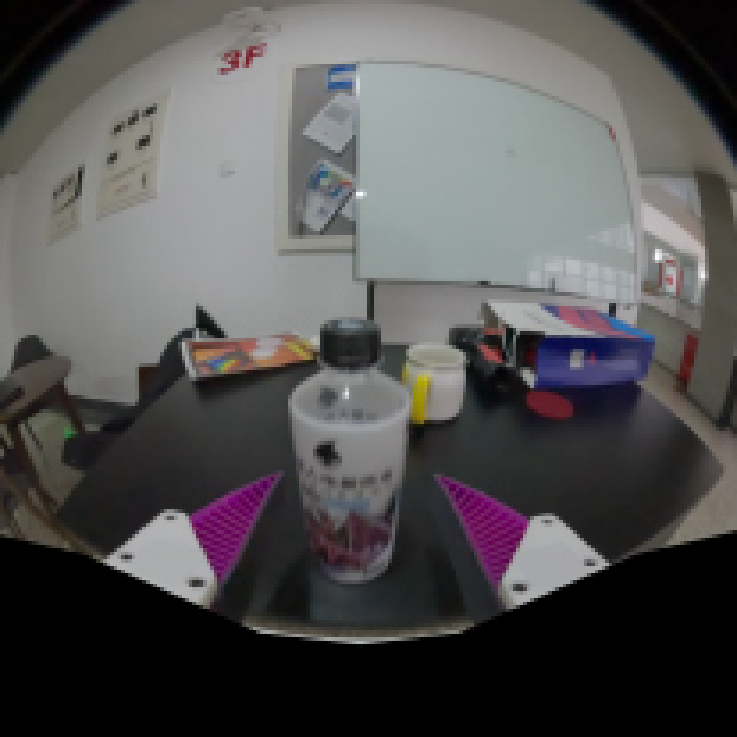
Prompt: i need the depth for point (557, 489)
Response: Roughly 28.0 cm.

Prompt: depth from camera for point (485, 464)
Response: Roughly 33.1 cm.

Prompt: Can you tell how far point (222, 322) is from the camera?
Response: Roughly 146.4 cm.

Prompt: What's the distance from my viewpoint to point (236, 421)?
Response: Roughly 40.1 cm.

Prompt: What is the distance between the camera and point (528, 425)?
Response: Roughly 40.3 cm.

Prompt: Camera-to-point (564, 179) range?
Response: Roughly 82.3 cm.

